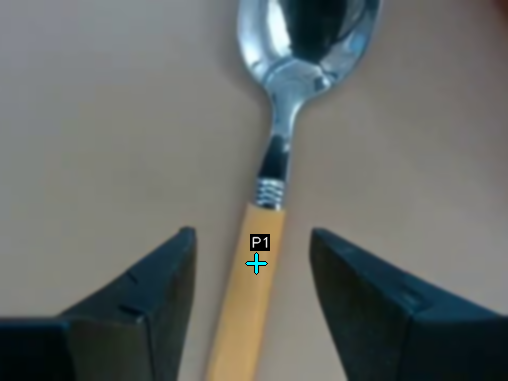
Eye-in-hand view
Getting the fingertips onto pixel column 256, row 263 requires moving 0.1 centimetres left, 1.2 centimetres down and 1.0 centimetres forward.
